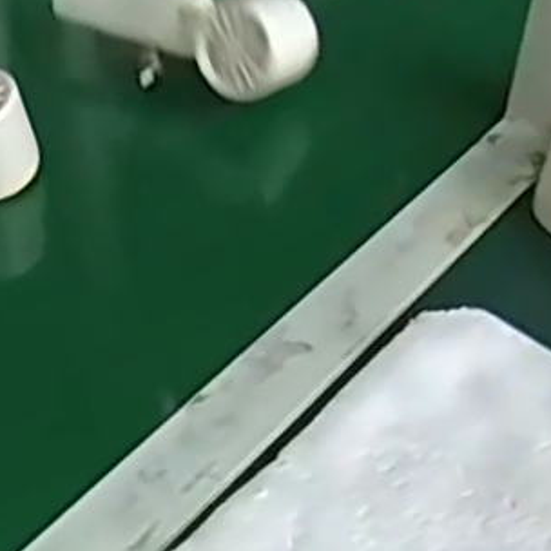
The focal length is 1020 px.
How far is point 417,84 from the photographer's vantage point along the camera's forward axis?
2.044 ft

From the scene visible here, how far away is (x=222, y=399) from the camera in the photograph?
1.499 ft

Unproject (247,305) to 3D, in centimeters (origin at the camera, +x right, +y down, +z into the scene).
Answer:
(-1.8, 1.9, 64.0)

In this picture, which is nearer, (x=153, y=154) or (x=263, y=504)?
(x=263, y=504)

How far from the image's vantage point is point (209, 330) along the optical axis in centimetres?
64.2

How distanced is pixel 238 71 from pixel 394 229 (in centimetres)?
12.7

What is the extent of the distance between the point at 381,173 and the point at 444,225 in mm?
87

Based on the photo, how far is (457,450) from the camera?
1.429 feet

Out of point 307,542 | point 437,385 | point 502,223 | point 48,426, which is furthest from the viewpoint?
point 48,426

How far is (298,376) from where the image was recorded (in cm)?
47.1

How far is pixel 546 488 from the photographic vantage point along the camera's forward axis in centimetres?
42.4

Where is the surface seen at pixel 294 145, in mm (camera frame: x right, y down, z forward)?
(12, -82, 643)

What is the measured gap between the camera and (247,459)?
0.436 meters

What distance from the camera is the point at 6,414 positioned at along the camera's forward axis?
0.613 m

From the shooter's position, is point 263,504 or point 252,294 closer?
point 263,504

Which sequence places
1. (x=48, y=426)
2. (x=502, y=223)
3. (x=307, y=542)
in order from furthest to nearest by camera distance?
(x=48, y=426)
(x=502, y=223)
(x=307, y=542)

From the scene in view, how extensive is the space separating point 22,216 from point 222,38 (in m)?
0.154

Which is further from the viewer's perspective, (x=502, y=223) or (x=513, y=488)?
(x=502, y=223)

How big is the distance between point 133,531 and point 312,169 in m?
0.293

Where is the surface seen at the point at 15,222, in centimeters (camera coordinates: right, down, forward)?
(-14.9, -3.1, 57.6)

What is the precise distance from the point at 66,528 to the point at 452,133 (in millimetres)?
334

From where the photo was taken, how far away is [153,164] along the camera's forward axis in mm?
658

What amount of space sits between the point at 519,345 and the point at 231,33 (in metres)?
0.238
